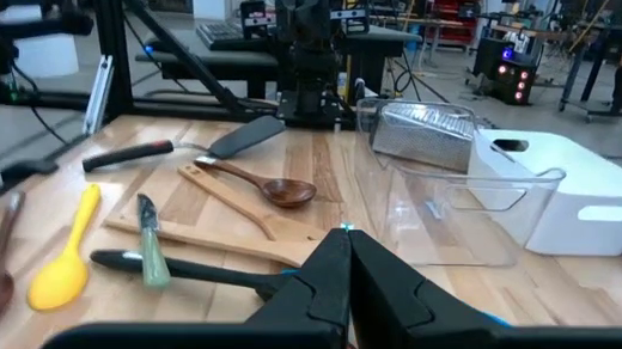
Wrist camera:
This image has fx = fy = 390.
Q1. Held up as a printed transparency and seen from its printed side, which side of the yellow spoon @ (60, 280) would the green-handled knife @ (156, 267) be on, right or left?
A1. right

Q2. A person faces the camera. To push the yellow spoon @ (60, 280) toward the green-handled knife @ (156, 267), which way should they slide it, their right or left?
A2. left

